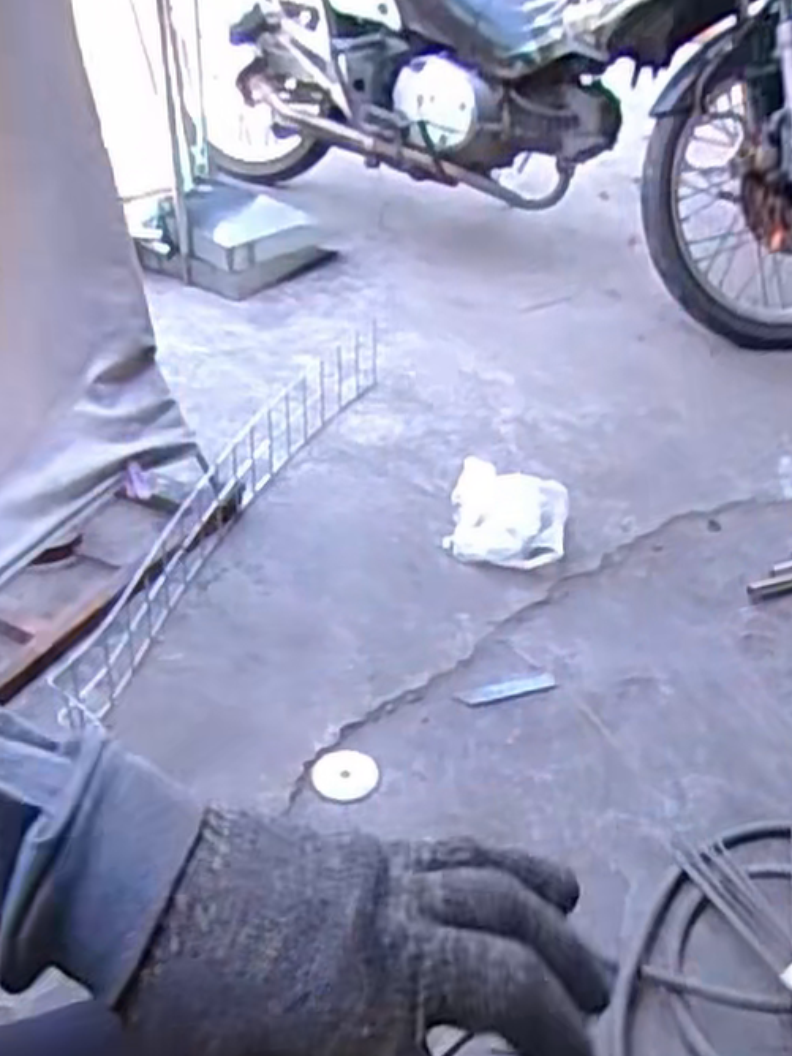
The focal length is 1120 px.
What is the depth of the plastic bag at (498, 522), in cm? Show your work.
Edge pixels: (451, 507), (566, 528)
True size ≈ 16.6 cm
Size in pixels = sqrt((566 - 451)^2 + (528 - 507)^2) = 117 px
Distance = focal length * true size / size in pixels = 1120 * 16.6 / 117 = 158.9 cm
